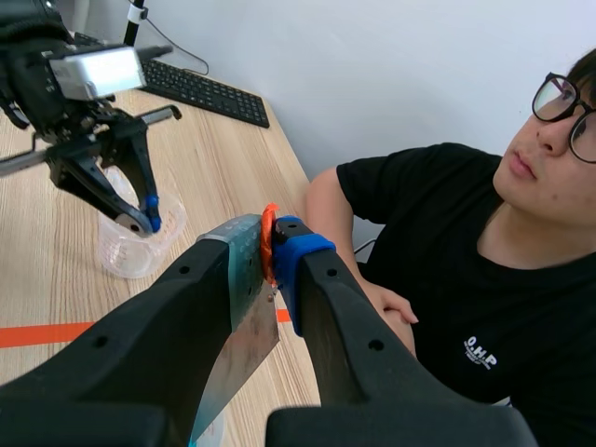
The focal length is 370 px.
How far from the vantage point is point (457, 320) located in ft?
1.858

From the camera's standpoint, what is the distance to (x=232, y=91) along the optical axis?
882 millimetres

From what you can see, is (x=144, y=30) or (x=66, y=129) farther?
(x=144, y=30)

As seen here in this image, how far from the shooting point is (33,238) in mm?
413

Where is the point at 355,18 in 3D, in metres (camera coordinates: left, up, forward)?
(-0.119, 0.466, 0.829)

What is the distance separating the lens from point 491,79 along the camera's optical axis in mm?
804

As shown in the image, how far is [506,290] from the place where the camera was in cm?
52.8

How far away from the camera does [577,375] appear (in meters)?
0.456

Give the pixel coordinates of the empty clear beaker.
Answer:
(138, 250)

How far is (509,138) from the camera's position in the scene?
0.849 m

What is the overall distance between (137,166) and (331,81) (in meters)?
0.699

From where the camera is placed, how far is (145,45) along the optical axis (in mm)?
998

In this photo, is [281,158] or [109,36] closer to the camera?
[281,158]

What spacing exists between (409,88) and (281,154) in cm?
34.5

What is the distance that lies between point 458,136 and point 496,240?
41.9 centimetres

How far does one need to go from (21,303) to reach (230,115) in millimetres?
577

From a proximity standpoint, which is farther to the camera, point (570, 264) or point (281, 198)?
point (281, 198)

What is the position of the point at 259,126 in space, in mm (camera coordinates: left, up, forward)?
(105, 228, 871)
